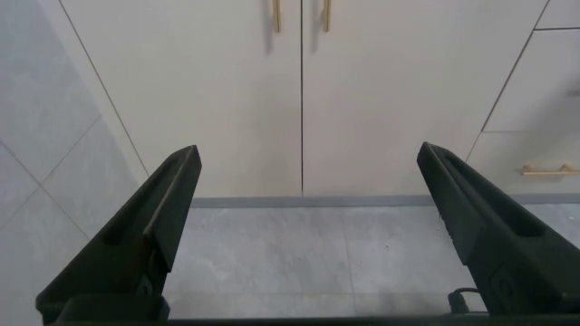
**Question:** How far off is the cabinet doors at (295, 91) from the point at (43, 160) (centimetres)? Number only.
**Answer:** 46.7

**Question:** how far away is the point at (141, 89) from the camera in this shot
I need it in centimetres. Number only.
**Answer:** 59.5

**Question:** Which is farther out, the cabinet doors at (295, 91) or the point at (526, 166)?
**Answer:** point at (526, 166)

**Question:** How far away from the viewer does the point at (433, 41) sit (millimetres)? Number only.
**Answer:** 525

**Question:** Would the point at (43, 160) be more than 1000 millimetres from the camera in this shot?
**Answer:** No

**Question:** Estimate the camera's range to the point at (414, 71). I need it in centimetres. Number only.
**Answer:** 56.8

